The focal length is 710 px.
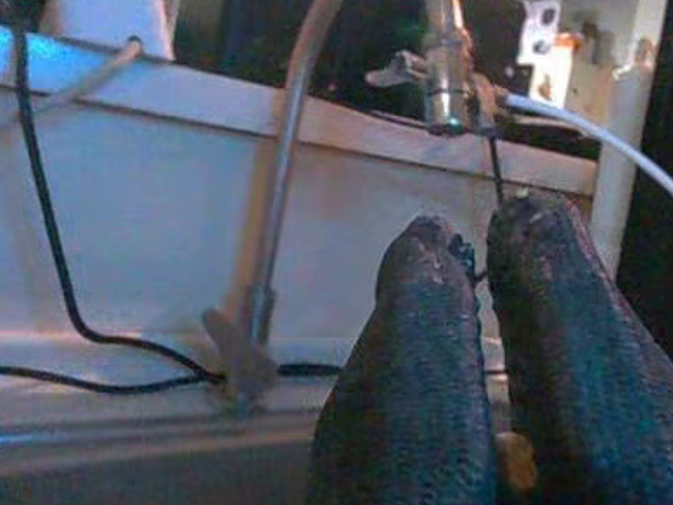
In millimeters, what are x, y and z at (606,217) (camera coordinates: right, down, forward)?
(249, -32, 615)

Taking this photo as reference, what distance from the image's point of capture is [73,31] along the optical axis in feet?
1.486

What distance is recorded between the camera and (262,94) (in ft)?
1.736

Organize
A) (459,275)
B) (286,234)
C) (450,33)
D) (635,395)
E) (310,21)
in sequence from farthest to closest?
(286,234) > (310,21) > (450,33) > (459,275) > (635,395)

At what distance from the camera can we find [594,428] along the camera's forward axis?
59mm

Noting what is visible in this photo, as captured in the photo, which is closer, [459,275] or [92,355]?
[459,275]

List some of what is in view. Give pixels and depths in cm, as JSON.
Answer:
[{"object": "faucet", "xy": [448, 101], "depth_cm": 36.1}]

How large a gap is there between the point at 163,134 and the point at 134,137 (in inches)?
0.82

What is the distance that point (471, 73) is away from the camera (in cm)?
37.1

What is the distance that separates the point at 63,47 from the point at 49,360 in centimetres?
21.6

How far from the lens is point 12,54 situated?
455 mm

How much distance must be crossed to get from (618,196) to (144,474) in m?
0.445

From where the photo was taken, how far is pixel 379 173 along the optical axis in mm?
621

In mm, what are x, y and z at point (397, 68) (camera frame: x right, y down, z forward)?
(32, -98, 363)

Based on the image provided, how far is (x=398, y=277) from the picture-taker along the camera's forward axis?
8.2 cm

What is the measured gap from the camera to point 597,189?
635 millimetres

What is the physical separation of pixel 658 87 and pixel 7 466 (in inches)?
21.89

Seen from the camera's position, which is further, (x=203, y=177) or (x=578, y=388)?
(x=203, y=177)
